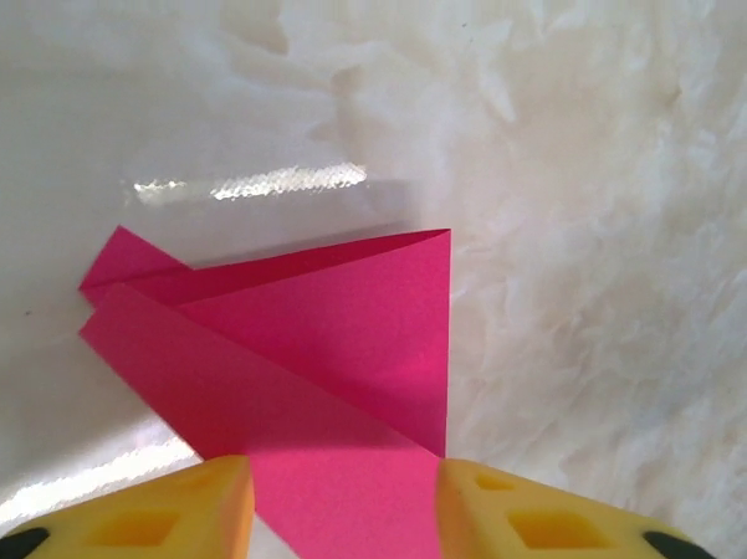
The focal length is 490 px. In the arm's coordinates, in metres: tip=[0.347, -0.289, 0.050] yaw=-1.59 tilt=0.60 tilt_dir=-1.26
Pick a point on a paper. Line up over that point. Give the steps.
Paper: pixel (292, 360)
Where the gripper would land: (345, 480)
Error right in the image ~ -0.007 m
Error up in the image ~ 0.024 m
Image right, in the arm's axes = (cos(yaw), sin(yaw)) = (cos(-1.59), sin(-1.59)) = (-0.019, -1.000)
Image up, in the arm's axes = (-sin(yaw), cos(yaw)) = (1.000, -0.019)
Move = error right * image right + error up * image up = -0.007 * (-0.019, -1.000) + 0.024 * (1.000, -0.019) = (0.024, 0.007) m
Goal = tip + move = (0.347, -0.289) + (0.024, 0.007) = (0.371, -0.282) m
Length of the move = sqrt(0.024**2 + 0.007**2) = 0.025 m
Already lined up (within 0.02 m)? 0.025 >= 0.02, so no
